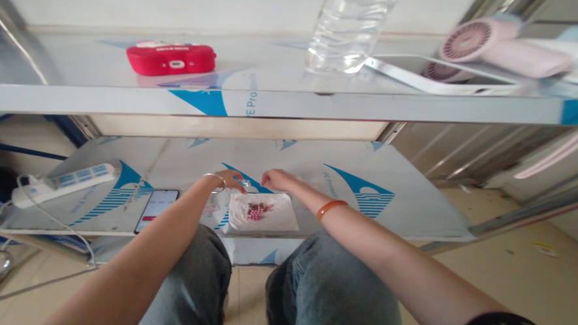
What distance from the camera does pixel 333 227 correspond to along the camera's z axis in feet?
1.079

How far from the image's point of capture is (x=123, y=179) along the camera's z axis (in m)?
0.545

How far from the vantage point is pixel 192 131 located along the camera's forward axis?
0.772m

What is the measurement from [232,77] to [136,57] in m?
0.093

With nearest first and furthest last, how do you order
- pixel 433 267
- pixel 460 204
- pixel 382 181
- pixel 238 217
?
pixel 433 267
pixel 238 217
pixel 382 181
pixel 460 204

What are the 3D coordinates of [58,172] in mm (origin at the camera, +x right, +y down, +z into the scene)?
(-684, 44, 490)

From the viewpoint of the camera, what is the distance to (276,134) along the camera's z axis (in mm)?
823

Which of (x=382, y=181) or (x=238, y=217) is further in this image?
(x=382, y=181)

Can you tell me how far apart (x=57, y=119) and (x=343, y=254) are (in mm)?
986

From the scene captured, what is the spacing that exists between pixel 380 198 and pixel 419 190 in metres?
0.119

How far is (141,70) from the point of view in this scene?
0.175 m

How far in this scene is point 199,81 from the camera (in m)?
0.181

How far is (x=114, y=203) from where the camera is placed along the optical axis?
0.476 m

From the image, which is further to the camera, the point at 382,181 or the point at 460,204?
the point at 460,204

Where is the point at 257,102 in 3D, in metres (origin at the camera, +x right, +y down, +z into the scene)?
(-0.029, -0.073, 0.185)

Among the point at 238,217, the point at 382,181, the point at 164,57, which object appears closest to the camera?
the point at 164,57

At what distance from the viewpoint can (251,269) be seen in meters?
0.863

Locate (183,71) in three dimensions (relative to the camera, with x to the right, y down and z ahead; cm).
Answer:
(-10.8, -12.6, 19.2)

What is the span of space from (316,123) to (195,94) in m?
0.719

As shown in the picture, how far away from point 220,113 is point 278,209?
45.4 cm

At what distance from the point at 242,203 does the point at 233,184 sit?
13.2 centimetres

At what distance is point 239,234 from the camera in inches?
19.73

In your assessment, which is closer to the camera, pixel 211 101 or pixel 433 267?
pixel 211 101
